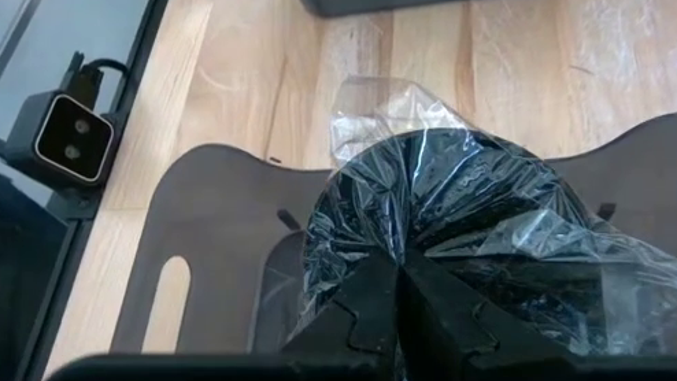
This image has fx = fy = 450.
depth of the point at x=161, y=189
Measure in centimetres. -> 17.0
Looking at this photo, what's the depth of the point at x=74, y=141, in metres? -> 0.275
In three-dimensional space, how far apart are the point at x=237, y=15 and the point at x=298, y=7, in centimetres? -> 4.9
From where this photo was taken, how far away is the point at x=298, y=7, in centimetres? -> 31.4
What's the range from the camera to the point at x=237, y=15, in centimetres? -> 33.0
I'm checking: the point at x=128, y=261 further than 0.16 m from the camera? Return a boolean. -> true
